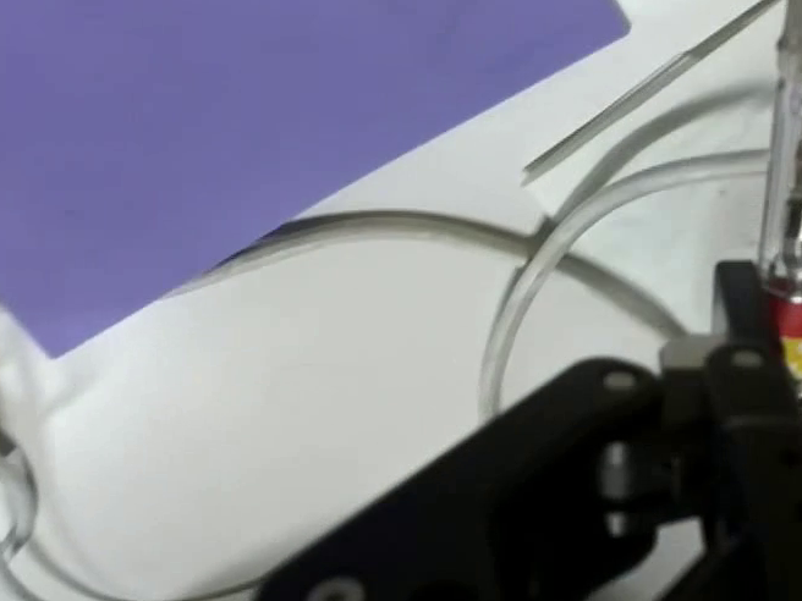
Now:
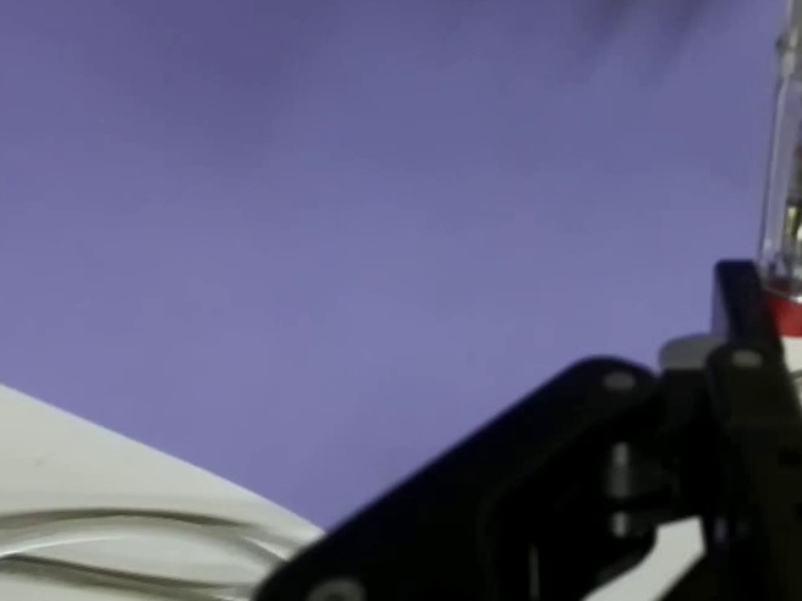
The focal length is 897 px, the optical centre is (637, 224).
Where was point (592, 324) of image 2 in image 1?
[222, 94]
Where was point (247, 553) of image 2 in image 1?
out of view
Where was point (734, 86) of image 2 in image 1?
out of view
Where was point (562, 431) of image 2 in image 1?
on the gripper
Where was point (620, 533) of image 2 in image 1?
on the gripper
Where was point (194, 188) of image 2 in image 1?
out of view
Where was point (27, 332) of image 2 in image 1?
out of view
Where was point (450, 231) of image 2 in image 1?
out of view
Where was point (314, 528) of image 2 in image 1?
out of view
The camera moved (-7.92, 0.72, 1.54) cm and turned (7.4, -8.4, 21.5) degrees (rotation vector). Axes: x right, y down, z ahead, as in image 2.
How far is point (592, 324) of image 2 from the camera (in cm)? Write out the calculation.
In image 1: (222, 94)
Lens distortion: small
Corrected for the turn = (222, 94) rotated by (-7.4, 8.4, -21.5) degrees = (373, 340)
Parallax in x = 373 - 592 = -219 px
Pixels from centre = 373 - 637 = -264 px
Depth = (focal length * move right - pixels from centre * move ahead) / parallax = (897 * (-7.92) - (-264) * 1.54) / (-219) = (-7104.24 - (-406.56)) / (-219) = -6697.68 / (-219) = 30.6 cm
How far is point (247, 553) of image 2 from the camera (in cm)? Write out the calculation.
In image 1: out of view, so can't triangulate
Depth by eye: about 32.9 cm
